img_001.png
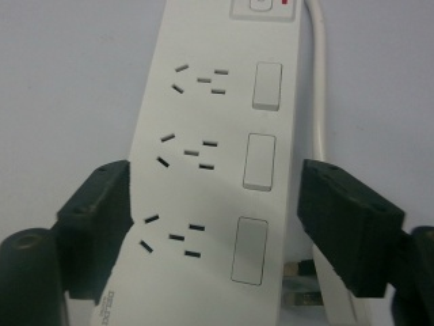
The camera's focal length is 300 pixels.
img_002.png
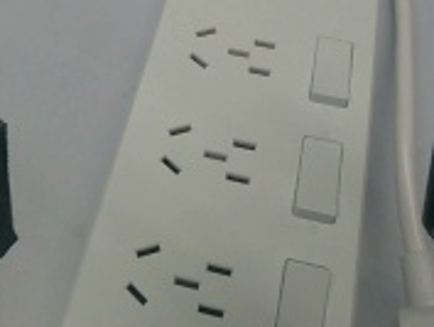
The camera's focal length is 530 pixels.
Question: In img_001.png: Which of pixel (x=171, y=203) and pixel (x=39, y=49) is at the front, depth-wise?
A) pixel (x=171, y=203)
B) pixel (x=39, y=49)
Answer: A

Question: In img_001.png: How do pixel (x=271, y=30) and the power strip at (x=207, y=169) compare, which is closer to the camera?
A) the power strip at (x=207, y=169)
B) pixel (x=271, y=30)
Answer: A

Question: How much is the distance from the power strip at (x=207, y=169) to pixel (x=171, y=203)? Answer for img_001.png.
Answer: 2.6 cm.

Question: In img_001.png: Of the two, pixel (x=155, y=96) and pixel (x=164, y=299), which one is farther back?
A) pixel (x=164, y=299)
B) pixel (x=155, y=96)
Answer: B

